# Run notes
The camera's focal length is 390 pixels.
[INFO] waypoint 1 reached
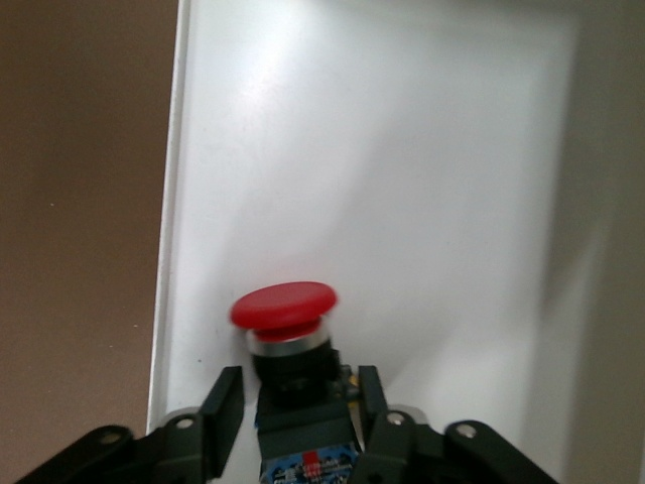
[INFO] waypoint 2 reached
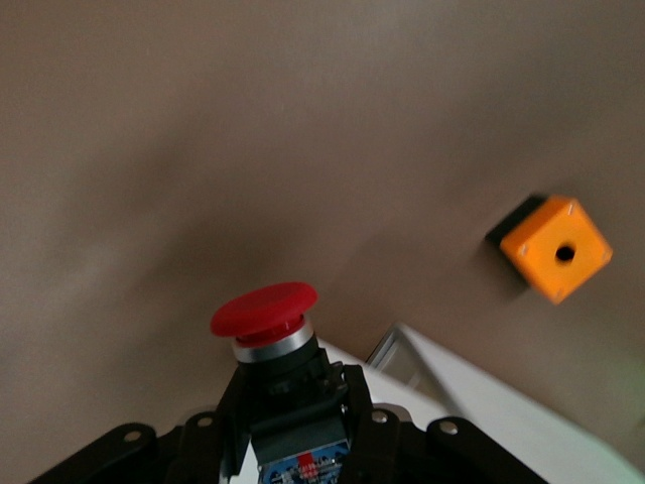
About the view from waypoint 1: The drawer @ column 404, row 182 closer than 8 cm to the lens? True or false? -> False
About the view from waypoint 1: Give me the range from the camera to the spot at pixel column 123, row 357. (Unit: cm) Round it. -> 30 cm
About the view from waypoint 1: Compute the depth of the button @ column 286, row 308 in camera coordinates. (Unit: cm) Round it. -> 14 cm
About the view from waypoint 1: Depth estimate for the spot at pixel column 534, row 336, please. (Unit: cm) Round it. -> 18 cm
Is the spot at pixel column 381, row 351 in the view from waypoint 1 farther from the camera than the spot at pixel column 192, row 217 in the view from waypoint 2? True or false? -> False
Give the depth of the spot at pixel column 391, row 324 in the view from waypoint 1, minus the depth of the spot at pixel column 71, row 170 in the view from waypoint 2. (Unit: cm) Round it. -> -20 cm
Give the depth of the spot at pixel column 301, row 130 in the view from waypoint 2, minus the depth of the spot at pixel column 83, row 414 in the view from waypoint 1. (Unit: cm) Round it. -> 8 cm
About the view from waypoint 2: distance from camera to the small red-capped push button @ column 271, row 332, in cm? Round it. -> 13 cm
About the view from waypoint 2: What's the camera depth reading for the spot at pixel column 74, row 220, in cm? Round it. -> 38 cm
